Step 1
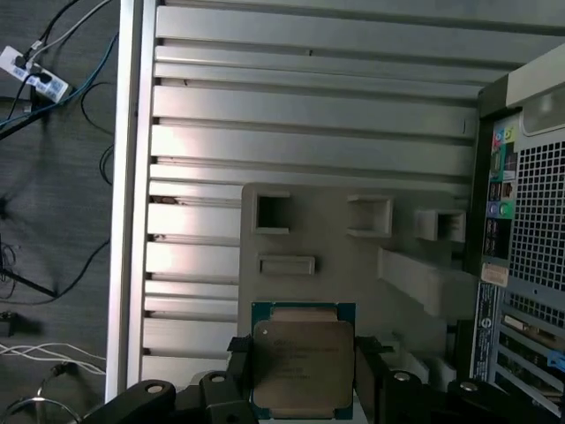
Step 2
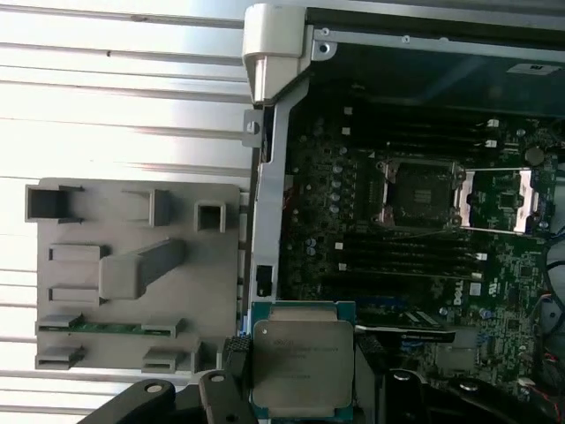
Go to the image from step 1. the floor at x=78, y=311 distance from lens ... 118.3 centimeters.
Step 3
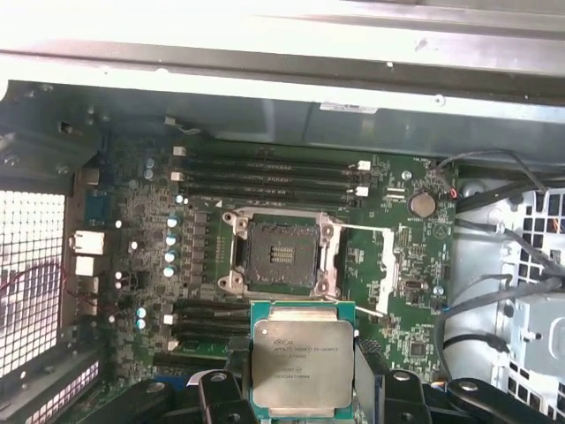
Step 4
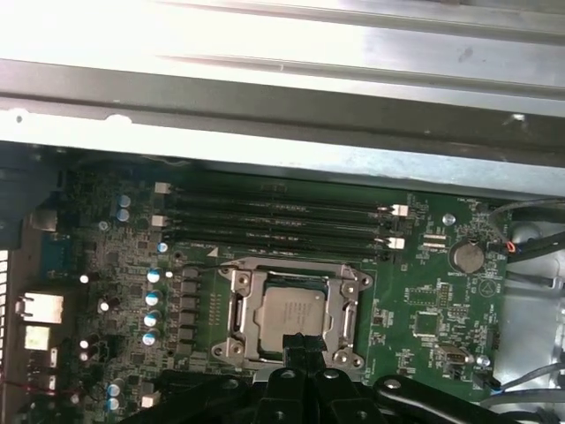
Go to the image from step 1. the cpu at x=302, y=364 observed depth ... 14.2 centimeters.
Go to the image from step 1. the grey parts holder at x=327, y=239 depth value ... 35.5 centimeters.
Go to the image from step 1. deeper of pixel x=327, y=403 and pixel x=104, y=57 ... Pixel x=104, y=57.
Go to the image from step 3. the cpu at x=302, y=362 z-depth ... 14.5 centimeters.
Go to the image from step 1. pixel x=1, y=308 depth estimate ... 117.9 centimeters.
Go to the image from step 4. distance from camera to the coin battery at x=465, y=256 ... 23.2 centimeters.
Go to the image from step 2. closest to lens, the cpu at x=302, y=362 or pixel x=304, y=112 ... The cpu at x=302, y=362.
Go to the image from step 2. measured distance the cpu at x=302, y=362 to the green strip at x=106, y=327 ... 30.6 centimeters.
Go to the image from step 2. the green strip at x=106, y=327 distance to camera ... 37.1 centimeters.
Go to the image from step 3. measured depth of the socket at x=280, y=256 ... 29.4 centimeters.
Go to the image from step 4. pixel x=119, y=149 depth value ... 8.3 centimeters.
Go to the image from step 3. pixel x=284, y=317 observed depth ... 14.6 centimeters.
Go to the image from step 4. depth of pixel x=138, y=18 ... 24.7 centimeters.
